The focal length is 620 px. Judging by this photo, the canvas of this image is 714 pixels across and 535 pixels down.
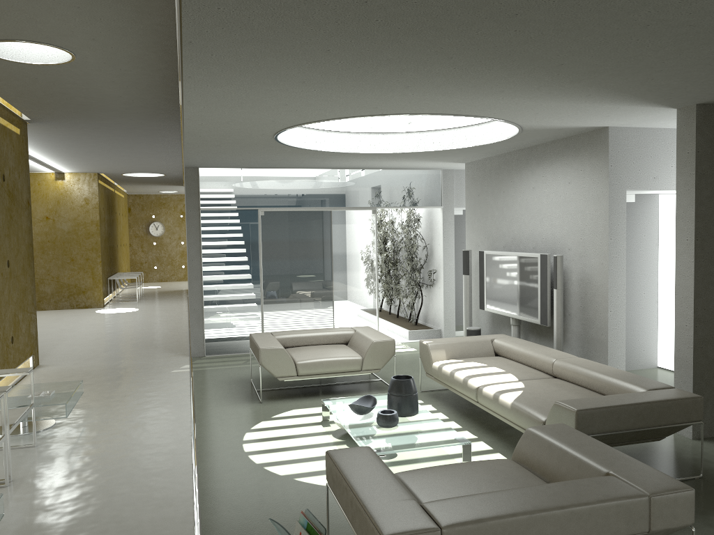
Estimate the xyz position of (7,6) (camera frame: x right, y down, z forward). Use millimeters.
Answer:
(-2344, -1751, 4145)

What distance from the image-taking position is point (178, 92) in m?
6.76

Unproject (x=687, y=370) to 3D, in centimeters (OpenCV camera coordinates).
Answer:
(270, 85, 505)

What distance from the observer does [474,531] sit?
2470mm

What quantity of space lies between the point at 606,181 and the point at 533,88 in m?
2.13

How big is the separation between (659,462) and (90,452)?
4419 millimetres

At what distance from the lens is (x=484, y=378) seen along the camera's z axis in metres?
5.49

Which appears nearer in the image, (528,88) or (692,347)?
(528,88)

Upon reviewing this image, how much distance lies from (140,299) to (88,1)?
13.7 meters

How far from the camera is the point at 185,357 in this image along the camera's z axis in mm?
8810

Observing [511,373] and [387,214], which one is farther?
[387,214]

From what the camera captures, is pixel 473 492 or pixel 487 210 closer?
pixel 473 492

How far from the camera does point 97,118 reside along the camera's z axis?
321 inches

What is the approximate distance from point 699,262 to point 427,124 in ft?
11.0

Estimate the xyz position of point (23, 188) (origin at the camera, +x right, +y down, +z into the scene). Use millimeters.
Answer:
(-4328, -1027, 8021)

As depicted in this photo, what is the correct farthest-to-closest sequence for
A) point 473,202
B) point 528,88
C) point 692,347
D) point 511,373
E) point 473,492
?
point 473,202
point 511,373
point 692,347
point 528,88
point 473,492

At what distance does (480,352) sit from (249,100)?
3.58 metres

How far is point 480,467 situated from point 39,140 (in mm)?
9171

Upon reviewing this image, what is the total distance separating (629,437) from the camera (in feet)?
13.8

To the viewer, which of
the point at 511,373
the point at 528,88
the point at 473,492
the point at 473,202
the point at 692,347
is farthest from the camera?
the point at 473,202

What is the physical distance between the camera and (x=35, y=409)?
566 cm

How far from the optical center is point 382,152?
747 centimetres

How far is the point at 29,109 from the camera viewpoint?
7448 mm
